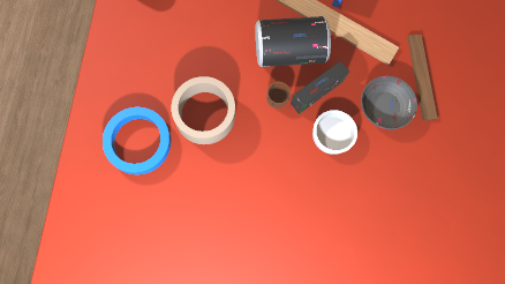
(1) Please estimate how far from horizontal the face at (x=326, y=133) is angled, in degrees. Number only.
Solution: 0
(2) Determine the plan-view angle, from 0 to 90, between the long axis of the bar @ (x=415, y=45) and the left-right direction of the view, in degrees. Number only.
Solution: 85
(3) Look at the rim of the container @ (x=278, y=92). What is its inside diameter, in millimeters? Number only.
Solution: 33
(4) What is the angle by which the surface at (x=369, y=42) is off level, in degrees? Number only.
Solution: 0
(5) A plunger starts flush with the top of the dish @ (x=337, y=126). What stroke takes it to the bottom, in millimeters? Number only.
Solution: 18
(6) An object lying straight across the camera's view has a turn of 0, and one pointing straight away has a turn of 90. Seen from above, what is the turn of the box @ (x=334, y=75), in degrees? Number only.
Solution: 37
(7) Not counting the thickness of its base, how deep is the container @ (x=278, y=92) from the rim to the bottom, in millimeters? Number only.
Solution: 27
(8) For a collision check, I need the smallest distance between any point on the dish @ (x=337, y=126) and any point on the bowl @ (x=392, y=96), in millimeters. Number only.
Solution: 20
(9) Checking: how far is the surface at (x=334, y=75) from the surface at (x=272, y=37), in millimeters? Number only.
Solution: 112
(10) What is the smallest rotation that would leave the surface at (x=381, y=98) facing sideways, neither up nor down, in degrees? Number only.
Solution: 89
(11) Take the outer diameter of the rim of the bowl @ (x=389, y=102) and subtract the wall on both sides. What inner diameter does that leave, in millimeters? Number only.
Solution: 84
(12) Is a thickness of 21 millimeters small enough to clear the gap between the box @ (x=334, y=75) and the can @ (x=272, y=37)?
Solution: nope
